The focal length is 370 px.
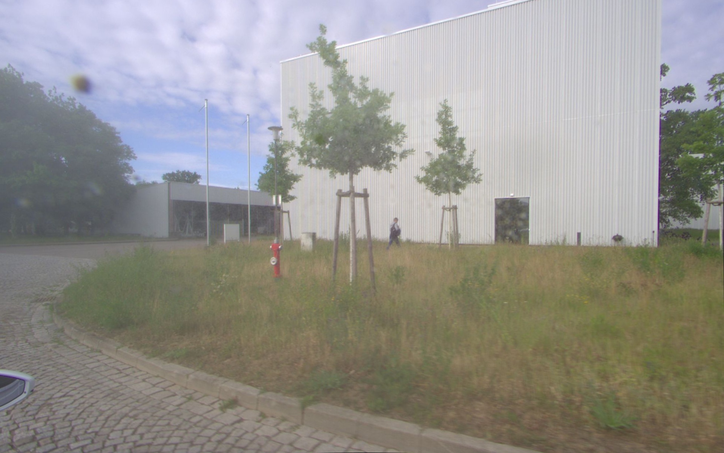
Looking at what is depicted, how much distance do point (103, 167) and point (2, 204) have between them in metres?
9.75

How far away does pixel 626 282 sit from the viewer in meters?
8.37

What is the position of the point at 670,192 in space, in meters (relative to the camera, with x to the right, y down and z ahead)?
(41.02, -5.19, 49.37)

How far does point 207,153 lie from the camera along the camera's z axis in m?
20.7

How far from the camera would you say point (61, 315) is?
6.27 m

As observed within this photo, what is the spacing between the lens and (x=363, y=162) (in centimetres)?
792

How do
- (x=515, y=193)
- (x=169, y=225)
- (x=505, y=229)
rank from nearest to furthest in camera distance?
(x=515, y=193), (x=505, y=229), (x=169, y=225)

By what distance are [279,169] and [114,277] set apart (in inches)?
494

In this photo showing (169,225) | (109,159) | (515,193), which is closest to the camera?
(515,193)

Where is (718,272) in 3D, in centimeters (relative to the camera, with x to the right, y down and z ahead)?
(828, 87, 861)

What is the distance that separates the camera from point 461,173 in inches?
569

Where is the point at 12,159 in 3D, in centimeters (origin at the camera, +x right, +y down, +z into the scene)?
(-2890, -587, 3059)

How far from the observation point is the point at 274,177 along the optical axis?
62.0ft

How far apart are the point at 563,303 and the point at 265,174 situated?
15.7 metres

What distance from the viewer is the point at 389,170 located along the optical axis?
7.87 metres

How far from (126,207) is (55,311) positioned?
40276 mm

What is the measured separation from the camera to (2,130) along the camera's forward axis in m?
26.7

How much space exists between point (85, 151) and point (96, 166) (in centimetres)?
183

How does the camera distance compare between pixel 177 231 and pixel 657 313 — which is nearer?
pixel 657 313

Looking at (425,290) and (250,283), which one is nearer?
(425,290)

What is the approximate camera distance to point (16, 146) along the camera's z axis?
96.7ft

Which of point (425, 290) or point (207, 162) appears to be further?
point (207, 162)

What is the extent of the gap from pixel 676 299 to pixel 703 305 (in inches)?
26.7
